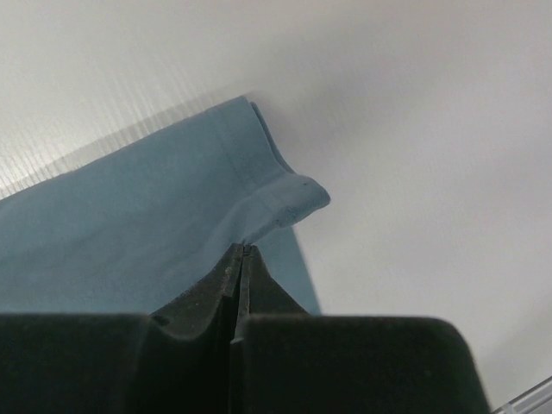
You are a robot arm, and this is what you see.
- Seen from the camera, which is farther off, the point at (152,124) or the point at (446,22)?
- The point at (446,22) lies farther out.
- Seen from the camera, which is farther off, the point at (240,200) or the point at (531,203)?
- The point at (531,203) lies farther out.
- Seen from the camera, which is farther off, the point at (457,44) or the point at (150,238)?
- The point at (457,44) lies farther out.
